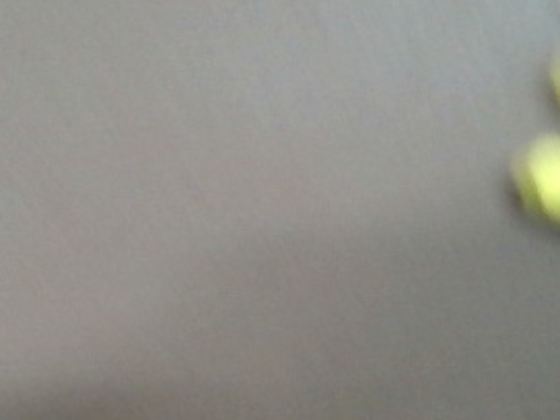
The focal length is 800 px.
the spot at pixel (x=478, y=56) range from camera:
17 centimetres.
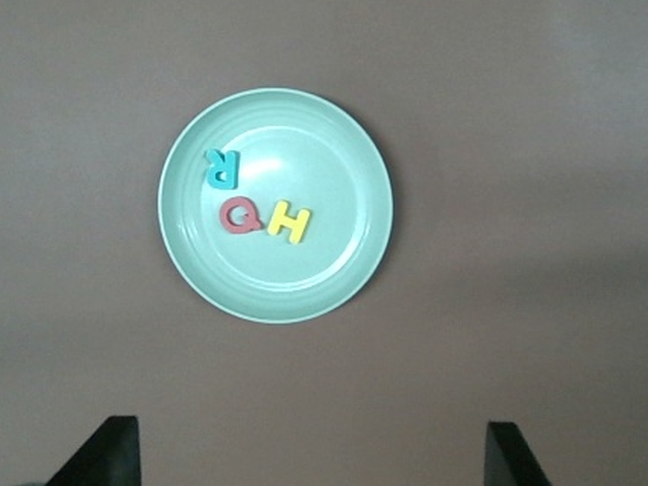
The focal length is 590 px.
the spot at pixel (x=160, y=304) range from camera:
55 centimetres.
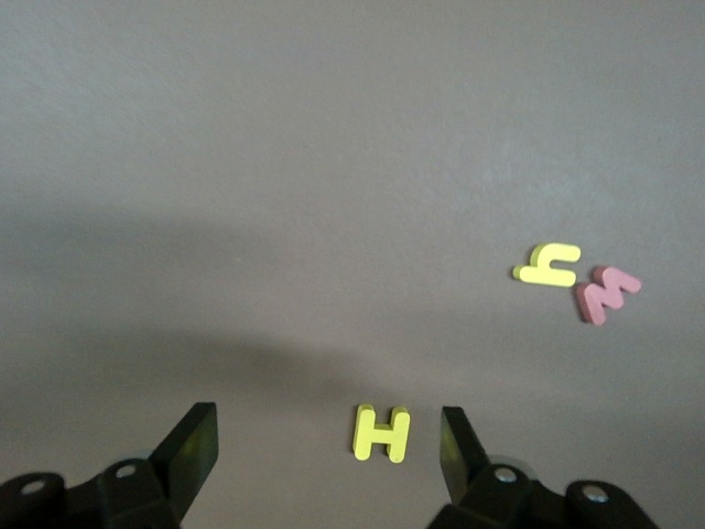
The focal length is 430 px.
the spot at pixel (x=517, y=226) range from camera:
24 centimetres.
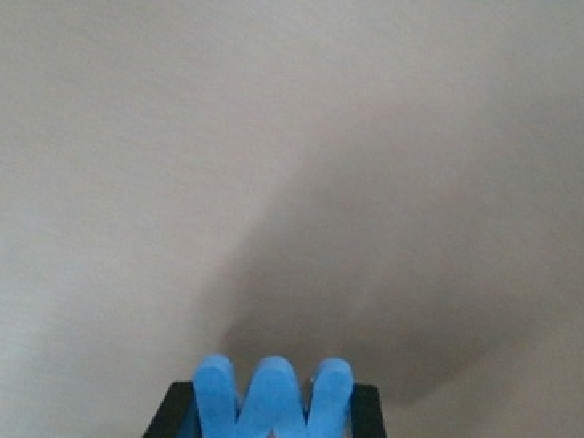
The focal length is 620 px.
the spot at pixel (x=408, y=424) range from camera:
17 centimetres.
